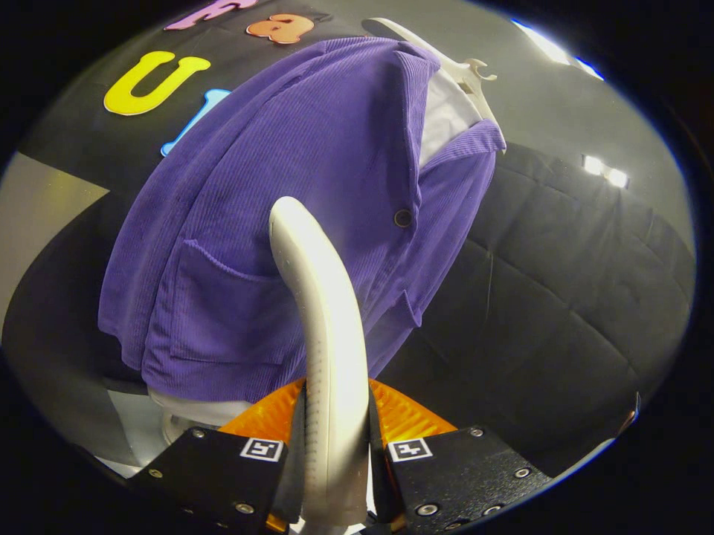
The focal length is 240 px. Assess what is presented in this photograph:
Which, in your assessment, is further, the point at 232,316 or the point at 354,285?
the point at 354,285

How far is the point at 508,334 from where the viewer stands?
59.4 centimetres

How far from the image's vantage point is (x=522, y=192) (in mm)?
715

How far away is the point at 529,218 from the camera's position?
0.671 m

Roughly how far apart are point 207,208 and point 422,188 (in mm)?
222

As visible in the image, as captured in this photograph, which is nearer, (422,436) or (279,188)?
(422,436)

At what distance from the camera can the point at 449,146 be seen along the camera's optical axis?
254 millimetres

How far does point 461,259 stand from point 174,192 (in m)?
0.804

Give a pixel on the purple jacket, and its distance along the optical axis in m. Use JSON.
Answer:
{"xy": [271, 186], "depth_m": 0.190}

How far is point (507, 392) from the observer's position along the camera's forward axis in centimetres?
51.9

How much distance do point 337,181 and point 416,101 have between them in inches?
5.27

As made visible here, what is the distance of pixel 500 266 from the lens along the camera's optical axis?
687mm

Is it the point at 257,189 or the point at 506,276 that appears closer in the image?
the point at 257,189

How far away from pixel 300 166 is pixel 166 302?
19.1cm

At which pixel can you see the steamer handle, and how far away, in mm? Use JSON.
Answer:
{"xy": [322, 311], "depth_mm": 119}

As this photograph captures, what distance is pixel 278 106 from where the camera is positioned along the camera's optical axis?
6.06 inches

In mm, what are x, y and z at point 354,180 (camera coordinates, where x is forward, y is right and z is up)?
(222, -1, 97)

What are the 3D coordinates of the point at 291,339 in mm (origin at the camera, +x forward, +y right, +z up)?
(258, -74, -94)

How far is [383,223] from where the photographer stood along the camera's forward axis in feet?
0.830
